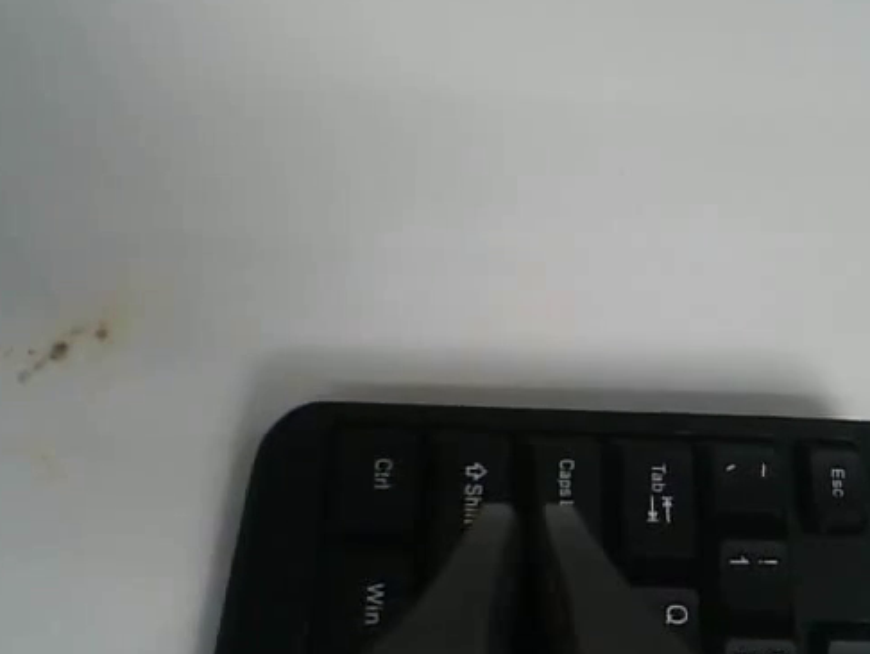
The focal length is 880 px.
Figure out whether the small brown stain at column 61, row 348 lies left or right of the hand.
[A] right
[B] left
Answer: B
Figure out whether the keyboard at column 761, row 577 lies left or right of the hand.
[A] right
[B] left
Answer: A
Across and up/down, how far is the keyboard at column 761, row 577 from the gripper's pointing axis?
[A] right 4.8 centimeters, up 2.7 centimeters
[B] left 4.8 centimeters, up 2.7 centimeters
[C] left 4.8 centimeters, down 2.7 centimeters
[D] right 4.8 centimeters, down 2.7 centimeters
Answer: D
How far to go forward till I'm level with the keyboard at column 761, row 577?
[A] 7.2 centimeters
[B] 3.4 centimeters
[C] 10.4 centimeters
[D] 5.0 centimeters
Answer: D
